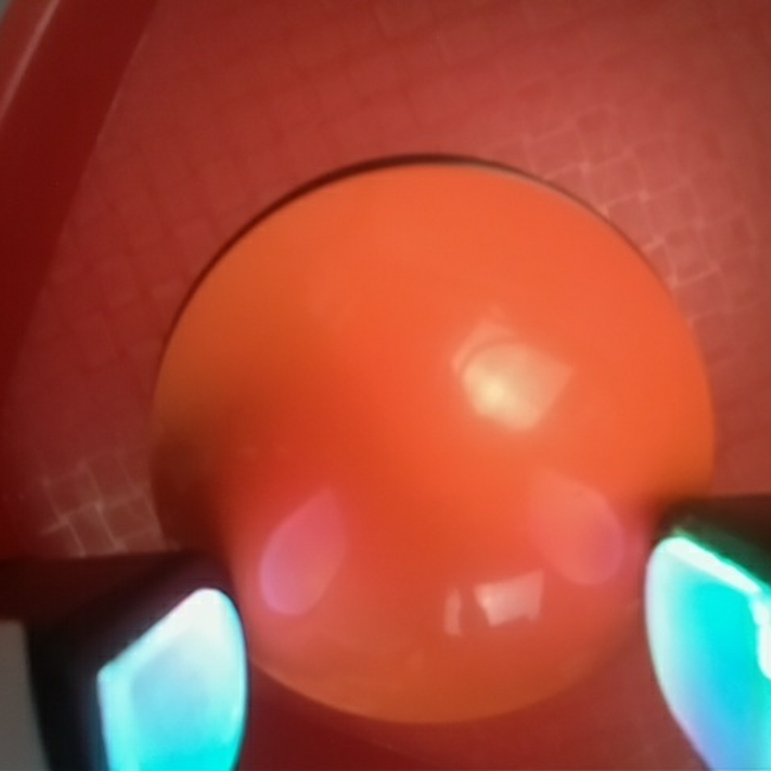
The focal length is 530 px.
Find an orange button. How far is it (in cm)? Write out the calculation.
Position in the image: (439, 436)
Endpoints: (282, 683), (562, 195)
Apparent size = √((562 − 282)² + (683 − 195)²) = 563 px
True size ≈ 6.8 cm
Depth = focal length × true size ÷ apparent size = 530 × 6.8 ÷ 563 = 6.4 cm
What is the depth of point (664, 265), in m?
0.09
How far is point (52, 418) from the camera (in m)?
0.09
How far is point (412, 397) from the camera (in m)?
0.06
